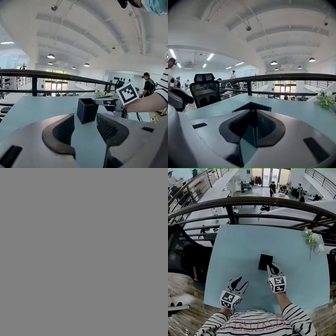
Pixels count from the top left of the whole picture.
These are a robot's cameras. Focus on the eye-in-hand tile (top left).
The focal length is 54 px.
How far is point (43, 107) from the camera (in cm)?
32.8
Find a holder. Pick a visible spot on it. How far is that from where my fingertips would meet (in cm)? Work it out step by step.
Where the fingertips would meet: at (90, 112), depth ≈ 11.0 cm
Holder: at (87, 110), depth ≈ 26.1 cm
Forward = object depth - fingertip depth = 26.1 - 11.0 = 15.1 cm
Right of the fingertips ≈ -0.4 cm
Down from the fingertips ≈ 6.5 cm
Straight-line distance = √(forward² + right² + down²) = √(15.1² + (-0.4)² + 6.5²) = 16.4 cm
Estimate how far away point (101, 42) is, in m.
3.301
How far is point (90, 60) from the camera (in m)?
6.316
